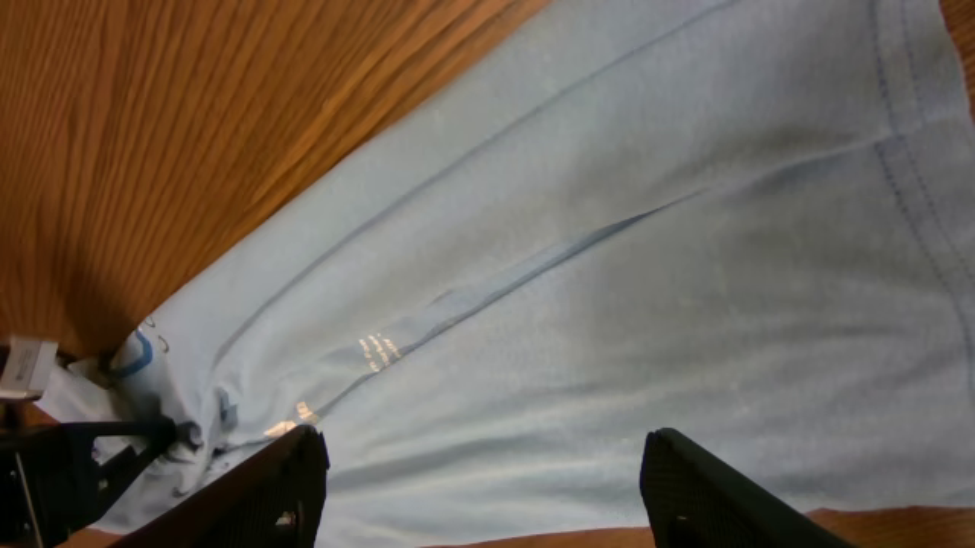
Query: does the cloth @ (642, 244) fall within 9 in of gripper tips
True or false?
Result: true
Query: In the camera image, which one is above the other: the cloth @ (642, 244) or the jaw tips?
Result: the cloth @ (642, 244)
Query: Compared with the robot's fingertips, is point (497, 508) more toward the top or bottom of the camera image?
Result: bottom
